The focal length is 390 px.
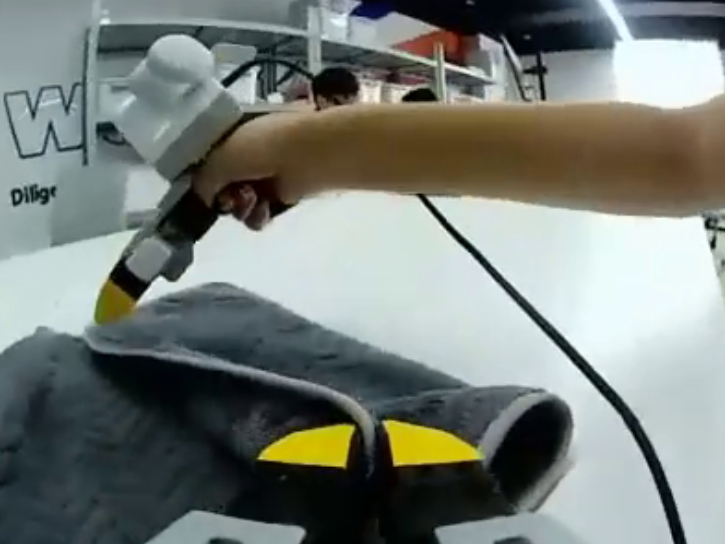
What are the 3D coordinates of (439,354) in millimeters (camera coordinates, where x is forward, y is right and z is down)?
(253, 51, 55)

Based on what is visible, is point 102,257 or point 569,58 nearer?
point 102,257

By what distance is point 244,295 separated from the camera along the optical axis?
34.7 cm

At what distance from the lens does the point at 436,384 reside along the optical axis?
0.652 feet

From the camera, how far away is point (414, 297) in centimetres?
35.6

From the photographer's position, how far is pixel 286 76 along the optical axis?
9.567 feet

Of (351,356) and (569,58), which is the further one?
(569,58)

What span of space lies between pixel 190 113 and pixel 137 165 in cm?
261.3

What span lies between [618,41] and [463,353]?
225.81 inches

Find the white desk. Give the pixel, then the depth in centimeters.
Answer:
[377, 272], 44.2 centimeters

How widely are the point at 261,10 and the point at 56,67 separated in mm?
1696

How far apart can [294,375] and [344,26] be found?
9.862 feet

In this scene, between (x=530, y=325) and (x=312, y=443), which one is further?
(x=530, y=325)

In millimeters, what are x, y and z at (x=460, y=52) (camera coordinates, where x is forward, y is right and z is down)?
(4134, 1194, -2659)

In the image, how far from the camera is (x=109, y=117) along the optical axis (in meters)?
1.700

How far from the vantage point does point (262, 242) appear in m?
0.642

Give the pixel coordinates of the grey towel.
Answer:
(47, 458)

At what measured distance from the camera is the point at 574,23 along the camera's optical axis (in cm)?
365.5

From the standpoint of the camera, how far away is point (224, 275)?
45.6 centimetres
